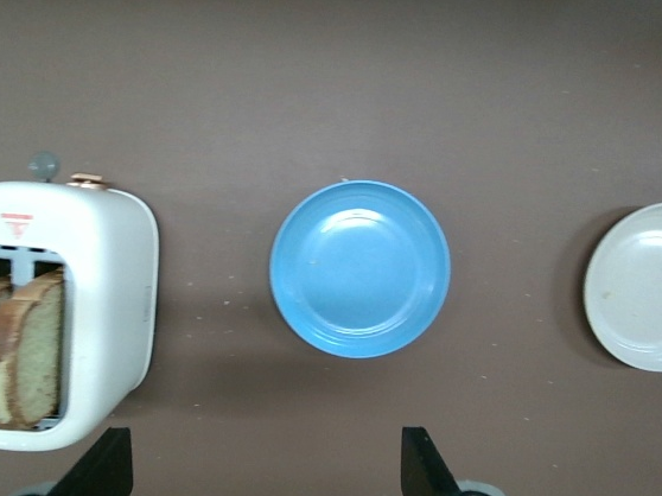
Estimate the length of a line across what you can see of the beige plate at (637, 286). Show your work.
Physical size ≈ 17.9 cm
Edges: (627, 215), (627, 364)
Apparent size = 364 - 215 = 149 px
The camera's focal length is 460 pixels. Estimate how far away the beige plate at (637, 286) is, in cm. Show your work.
Depth = focal length × physical size / apparent size = 460 × 17.9 / 149 = 55.3 cm
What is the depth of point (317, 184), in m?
0.524
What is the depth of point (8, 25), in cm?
49.4
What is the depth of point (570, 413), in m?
0.563
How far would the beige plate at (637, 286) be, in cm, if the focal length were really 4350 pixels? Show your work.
Depth = focal length × physical size / apparent size = 4350 × 17.9 / 149 = 522.6 cm
